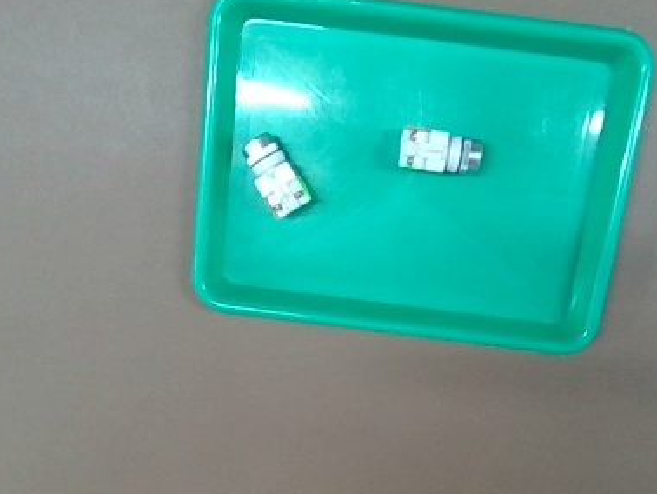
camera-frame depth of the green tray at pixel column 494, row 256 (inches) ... 22.3
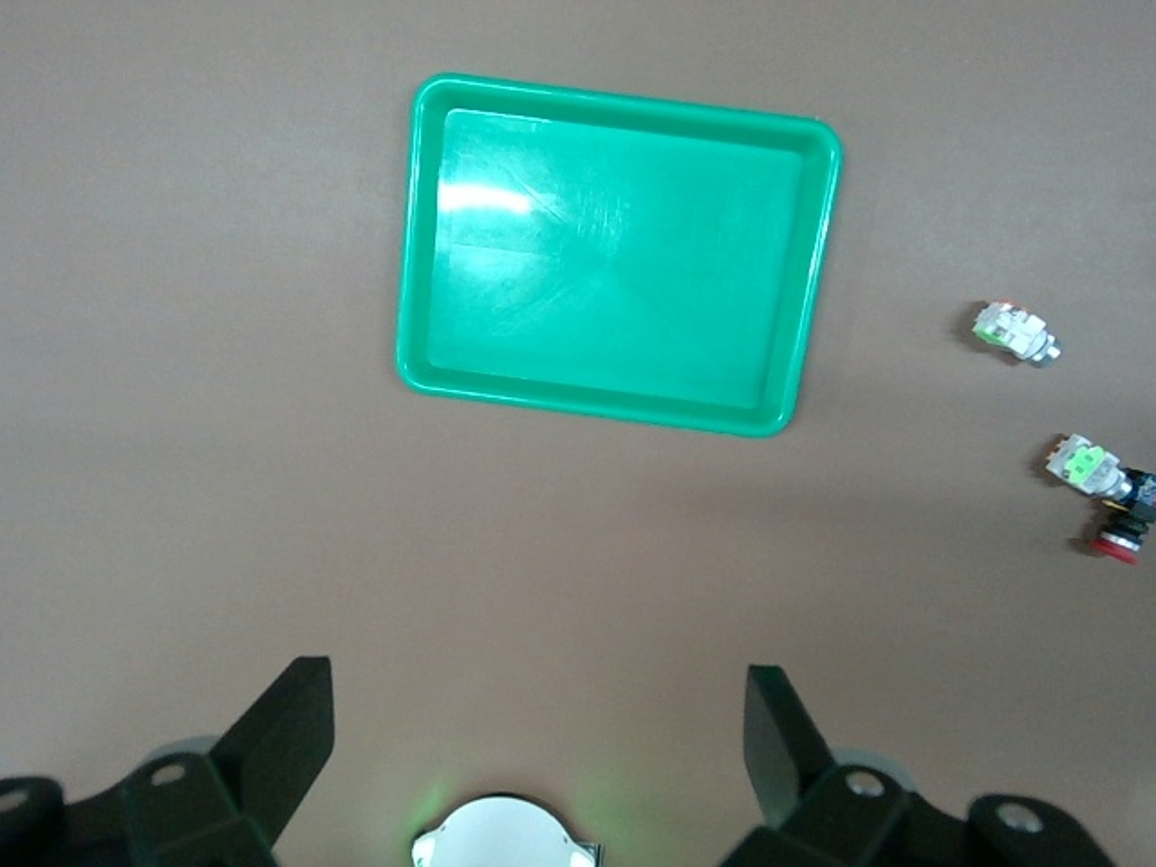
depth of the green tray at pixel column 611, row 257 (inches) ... 23.1
